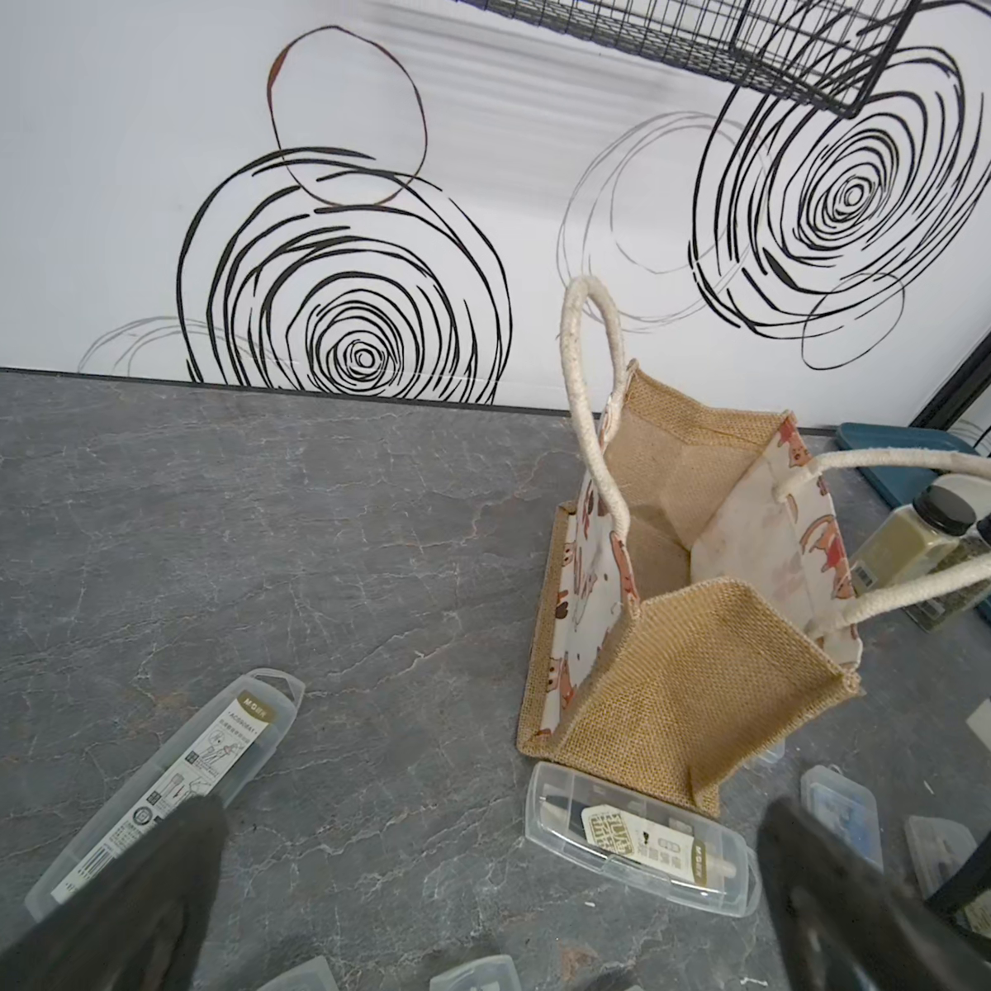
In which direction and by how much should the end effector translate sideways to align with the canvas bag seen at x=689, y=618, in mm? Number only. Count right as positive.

102

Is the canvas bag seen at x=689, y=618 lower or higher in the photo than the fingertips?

higher

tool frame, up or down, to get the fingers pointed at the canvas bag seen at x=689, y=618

down

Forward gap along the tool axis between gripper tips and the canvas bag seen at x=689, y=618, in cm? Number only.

16.6

